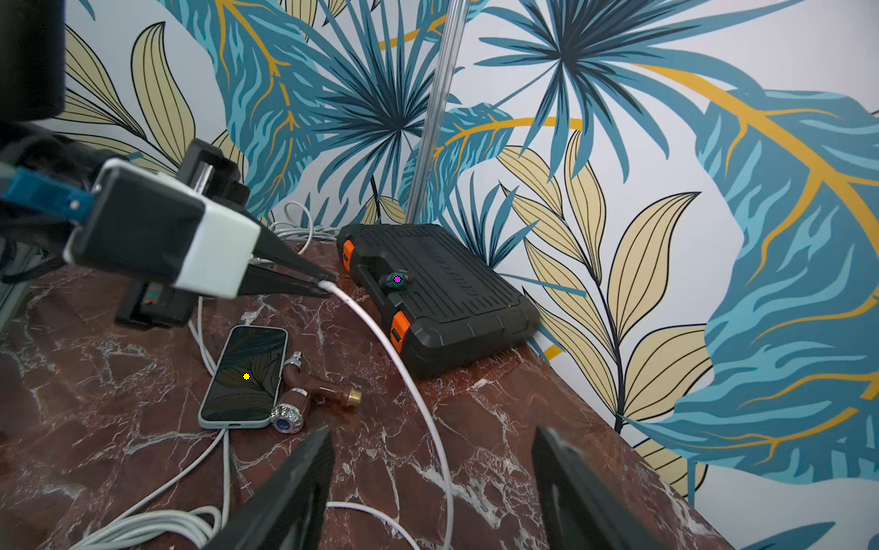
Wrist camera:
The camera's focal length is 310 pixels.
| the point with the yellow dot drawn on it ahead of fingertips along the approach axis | 22 cm |
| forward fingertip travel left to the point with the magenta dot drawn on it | 38 cm |
